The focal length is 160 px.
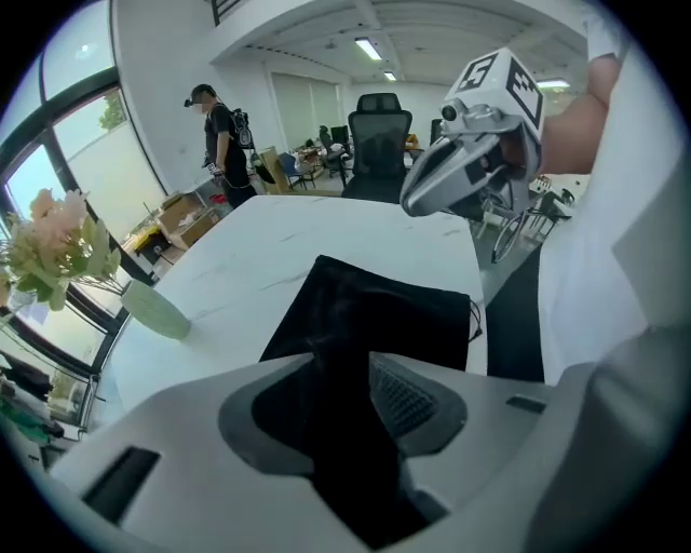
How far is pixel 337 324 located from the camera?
7.60 inches

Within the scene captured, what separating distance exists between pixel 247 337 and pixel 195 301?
0.164 meters

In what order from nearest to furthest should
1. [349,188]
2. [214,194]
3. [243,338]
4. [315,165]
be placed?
[243,338] < [349,188] < [214,194] < [315,165]

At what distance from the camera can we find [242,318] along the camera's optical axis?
0.227m

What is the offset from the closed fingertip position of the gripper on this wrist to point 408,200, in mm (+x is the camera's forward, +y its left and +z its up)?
(25, -50, 120)

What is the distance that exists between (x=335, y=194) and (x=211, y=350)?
3.021 meters

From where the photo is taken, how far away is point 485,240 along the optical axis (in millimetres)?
1358

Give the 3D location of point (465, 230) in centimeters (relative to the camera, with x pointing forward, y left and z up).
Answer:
(31.3, -27.3, 9.8)

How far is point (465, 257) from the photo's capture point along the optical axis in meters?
0.263

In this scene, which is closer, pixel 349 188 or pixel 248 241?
pixel 248 241

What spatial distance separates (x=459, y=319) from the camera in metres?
0.183

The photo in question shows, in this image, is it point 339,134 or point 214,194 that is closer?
point 214,194

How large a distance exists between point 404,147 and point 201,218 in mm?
1997

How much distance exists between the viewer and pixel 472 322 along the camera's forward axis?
0.188m

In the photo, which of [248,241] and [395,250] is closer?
[395,250]

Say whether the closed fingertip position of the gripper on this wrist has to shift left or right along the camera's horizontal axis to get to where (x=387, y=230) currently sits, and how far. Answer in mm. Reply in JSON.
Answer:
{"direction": "right", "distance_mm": 80}

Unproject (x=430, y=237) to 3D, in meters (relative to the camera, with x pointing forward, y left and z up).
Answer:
(0.305, -0.174, 0.075)

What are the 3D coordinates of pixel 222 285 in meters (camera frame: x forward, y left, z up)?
(0.274, 0.235, -0.023)

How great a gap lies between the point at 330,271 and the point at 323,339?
0.103 metres

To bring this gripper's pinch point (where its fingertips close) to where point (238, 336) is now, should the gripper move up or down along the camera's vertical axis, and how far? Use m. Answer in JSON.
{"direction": "down", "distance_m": 0.039}

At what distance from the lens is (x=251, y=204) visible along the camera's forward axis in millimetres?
500

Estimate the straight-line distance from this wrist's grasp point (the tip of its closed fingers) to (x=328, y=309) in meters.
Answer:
0.104

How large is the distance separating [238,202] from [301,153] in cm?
270.4

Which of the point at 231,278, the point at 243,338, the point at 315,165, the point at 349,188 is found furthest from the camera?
the point at 315,165

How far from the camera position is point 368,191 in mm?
1181

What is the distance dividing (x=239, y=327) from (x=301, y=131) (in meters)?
4.595

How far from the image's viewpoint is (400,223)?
343 millimetres
